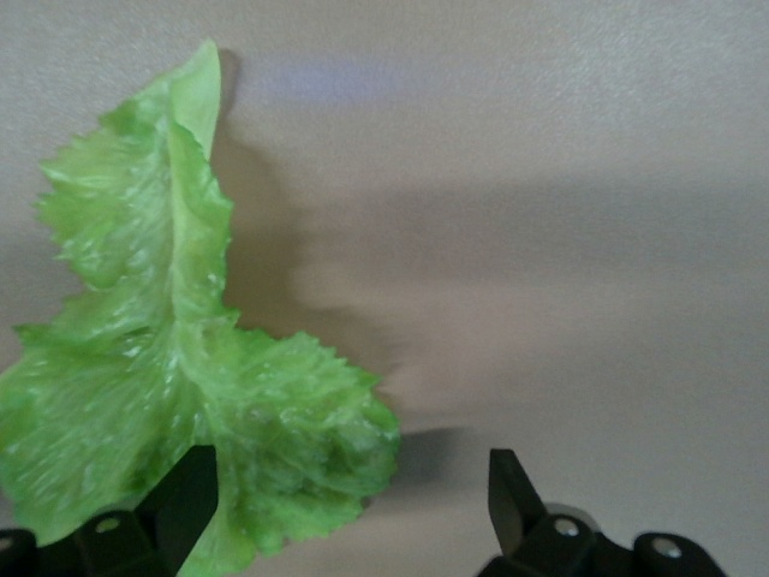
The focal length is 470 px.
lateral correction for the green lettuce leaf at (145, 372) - Left by 2.4in
